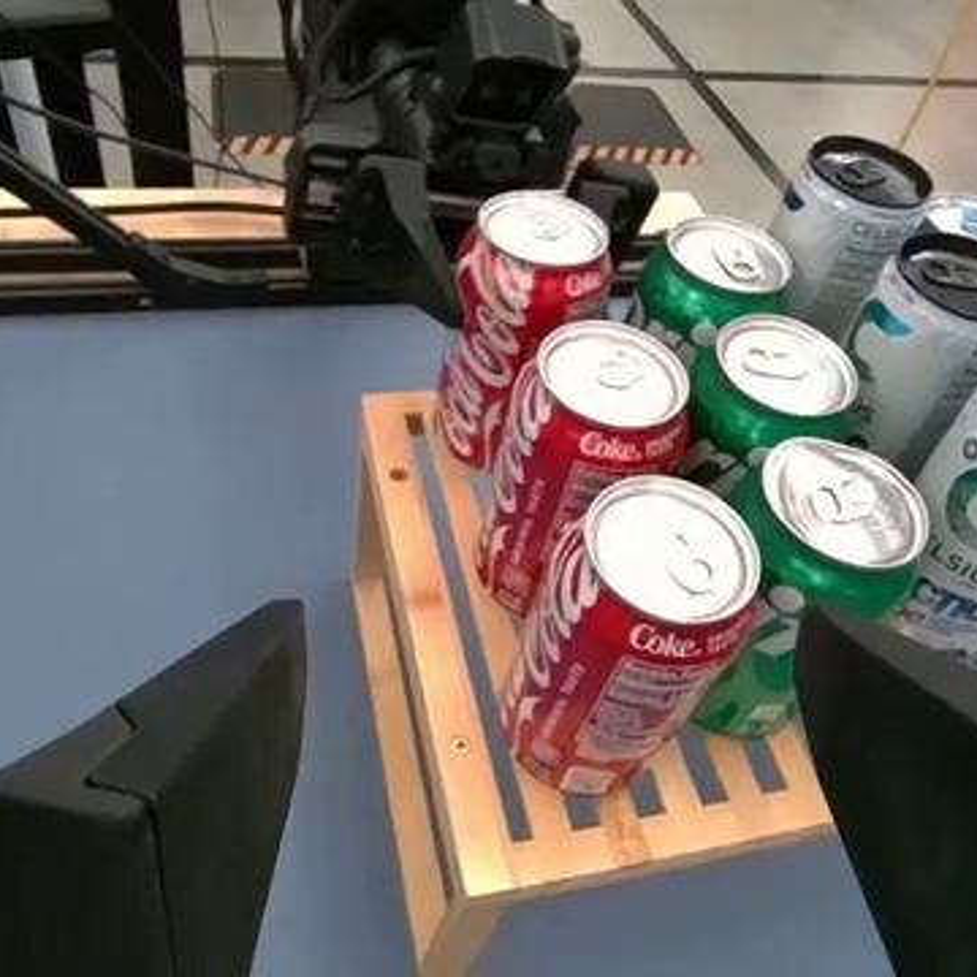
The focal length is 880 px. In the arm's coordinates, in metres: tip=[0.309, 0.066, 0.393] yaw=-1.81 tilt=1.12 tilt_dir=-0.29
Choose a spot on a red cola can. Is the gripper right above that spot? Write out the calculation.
Red cola can: at (592, 435)
Spot straight below the gripper: below the picture
Error right in the picture ≈ 0.038 m
Error up in the picture ≈ 0.160 m
Picture right, in the arm's axes = (cos(yaw), sin(yaw)) = (cos(-1.81), sin(-1.81)) = (-0.237, -0.972)
Picture up, in the arm's axes = (-sin(yaw), cos(yaw)) = (0.972, -0.237)
Move = error right × picture right + error up × picture up = 0.038 × (-0.237, -0.972) + 0.160 × (0.972, -0.237) = (0.147, -0.075) m
Target = tip + move = (0.309, 0.066) + (0.147, -0.075) = (0.456, -0.009) m
Distance to move = √(0.147² + (-0.075)²) = 0.165 m
Lined up (within 0.02 m)? 0.165 ≥ 0.02, so no
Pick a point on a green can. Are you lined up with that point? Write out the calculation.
Green can: at (715, 280)
Spot straight below the gripper: below the picture
Error right in the picture ≈ 0.094 m
Error up in the picture ≈ 0.250 m
Picture right, in the arm's axes = (cos(yaw), sin(yaw)) = (cos(-1.81), sin(-1.81)) = (-0.237, -0.972)
Picture up, in the arm's axes = (-sin(yaw), cos(yaw)) = (0.972, -0.237)
Move = error right × picture right + error up × picture up = 0.094 × (-0.237, -0.972) + 0.250 × (0.972, -0.237) = (0.221, -0.151) m
Target = tip + move = (0.309, 0.066) + (0.221, -0.151) = (0.530, -0.085) m
Distance to move = √(0.221² + (-0.151)²) = 0.268 m
Lined up (within 0.02 m)? 0.268 ≥ 0.02, so no
